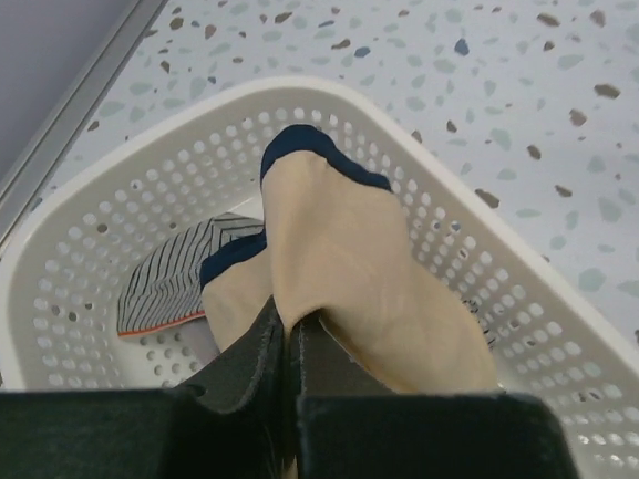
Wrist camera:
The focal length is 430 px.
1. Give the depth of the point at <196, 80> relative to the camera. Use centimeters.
around 40.0 centimeters
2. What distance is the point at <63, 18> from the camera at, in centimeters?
around 43.7 centimeters
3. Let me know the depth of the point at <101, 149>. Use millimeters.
around 375 millimeters
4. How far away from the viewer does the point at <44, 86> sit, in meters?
around 0.435 meters
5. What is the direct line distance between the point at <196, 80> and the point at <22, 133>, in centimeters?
around 18.7 centimeters
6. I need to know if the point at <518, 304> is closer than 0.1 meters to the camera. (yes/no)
no
